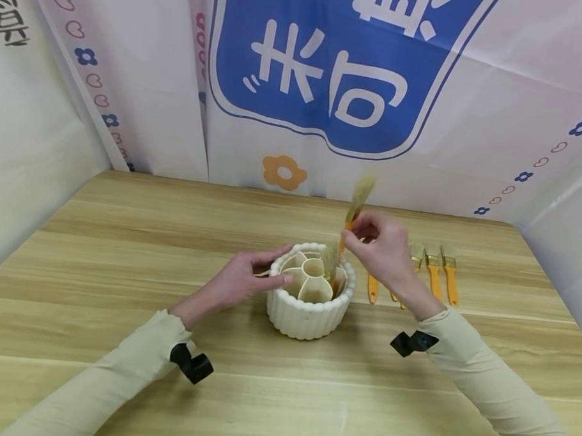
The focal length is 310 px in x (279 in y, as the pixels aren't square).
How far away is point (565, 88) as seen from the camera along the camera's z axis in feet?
1.457

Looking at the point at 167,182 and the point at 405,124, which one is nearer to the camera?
the point at 405,124

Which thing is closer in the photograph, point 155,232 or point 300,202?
point 155,232

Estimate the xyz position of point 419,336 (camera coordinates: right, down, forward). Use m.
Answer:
(0.153, 0.157, 0.353)

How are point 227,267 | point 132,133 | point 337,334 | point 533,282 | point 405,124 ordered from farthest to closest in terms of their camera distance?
point 132,133
point 533,282
point 405,124
point 337,334
point 227,267

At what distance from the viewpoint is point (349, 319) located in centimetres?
50.6

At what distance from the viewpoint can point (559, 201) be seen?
2.087 feet

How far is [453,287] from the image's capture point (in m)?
0.563

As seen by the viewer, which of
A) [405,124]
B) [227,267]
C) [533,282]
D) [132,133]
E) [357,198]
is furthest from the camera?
[132,133]

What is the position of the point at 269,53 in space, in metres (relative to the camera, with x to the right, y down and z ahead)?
(-0.035, -0.307, 0.521)

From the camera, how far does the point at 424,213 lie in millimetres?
716

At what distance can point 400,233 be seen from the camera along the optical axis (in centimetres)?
36.0

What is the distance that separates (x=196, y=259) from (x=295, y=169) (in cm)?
29.0

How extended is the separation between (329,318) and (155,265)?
0.320 metres

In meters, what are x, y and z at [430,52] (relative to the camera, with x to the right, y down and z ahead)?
(0.210, -0.278, 0.440)

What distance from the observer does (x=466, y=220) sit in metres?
0.714

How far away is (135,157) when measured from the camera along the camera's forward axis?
29.80 inches

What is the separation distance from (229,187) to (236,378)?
17.80 inches

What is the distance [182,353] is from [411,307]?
0.261 metres

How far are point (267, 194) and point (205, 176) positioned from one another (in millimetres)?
146

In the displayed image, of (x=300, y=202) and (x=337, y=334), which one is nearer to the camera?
(x=337, y=334)

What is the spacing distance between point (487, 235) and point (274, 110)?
572 mm

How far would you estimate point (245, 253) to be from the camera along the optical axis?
427 mm
